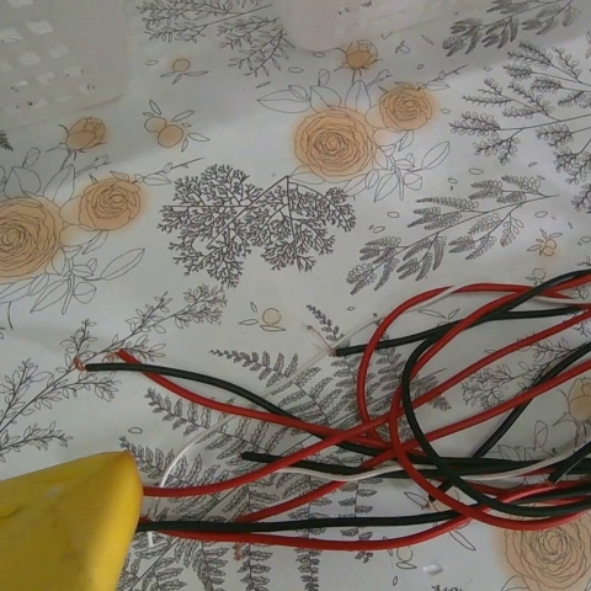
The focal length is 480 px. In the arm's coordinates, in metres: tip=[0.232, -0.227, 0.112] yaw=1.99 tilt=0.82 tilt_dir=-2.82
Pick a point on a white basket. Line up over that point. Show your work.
White basket: at (38, 58)
Spot straight below the gripper: (344, 476)
Error right in the image ≈ -0.116 m
Error up in the image ≈ 0.148 m
Image right, in the arm's axes = (cos(yaw), sin(yaw)) = (cos(1.99), sin(1.99)) = (-0.407, 0.913)
Image up, in the arm's axes = (-sin(yaw), cos(yaw)) = (-0.913, -0.407)
Move = error right * image right + error up * image up = -0.116 * (-0.407, 0.913) + 0.148 * (-0.913, -0.407) = (-0.088, -0.166) m
New position = tip + move = (0.232, -0.227) + (-0.088, -0.166) = (0.144, -0.393) m
Distance to move = sqrt((-0.088)^2 + (-0.166)^2) = 0.188 m
Lined up to begin with (within 0.02 m)? 0.188 >= 0.02, so no
